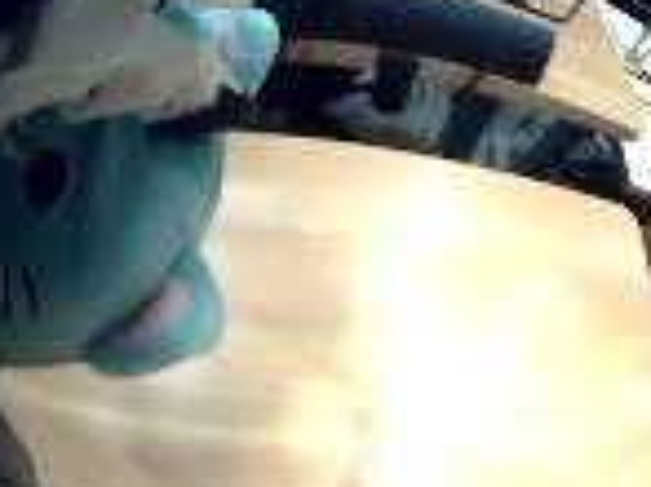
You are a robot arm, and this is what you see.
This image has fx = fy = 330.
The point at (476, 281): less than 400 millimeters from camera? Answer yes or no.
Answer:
yes
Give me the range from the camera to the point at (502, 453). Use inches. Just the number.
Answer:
8.4
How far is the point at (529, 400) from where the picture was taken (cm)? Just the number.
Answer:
22.8
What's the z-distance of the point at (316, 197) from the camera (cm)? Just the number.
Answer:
32.7
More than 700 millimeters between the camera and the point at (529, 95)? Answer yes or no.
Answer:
no
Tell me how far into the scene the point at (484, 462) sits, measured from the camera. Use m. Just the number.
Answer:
0.213
